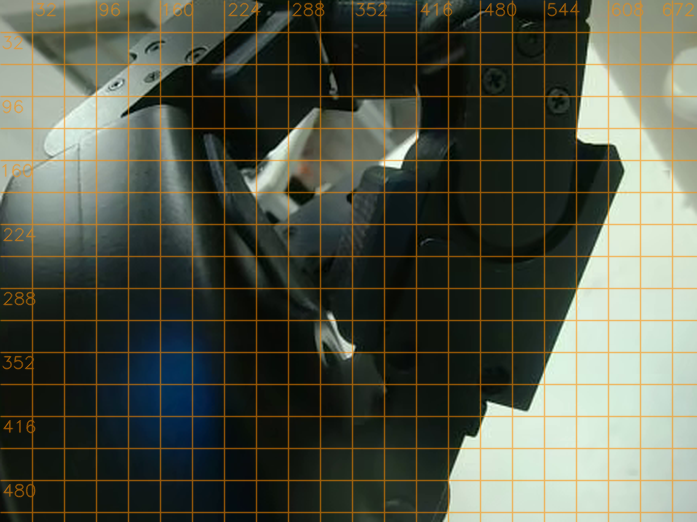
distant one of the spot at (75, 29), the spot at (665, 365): spot at (75, 29)
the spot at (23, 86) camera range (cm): 203
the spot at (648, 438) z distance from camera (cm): 17
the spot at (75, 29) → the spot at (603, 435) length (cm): 357
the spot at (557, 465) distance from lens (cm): 18
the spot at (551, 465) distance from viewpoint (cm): 19
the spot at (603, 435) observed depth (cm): 18
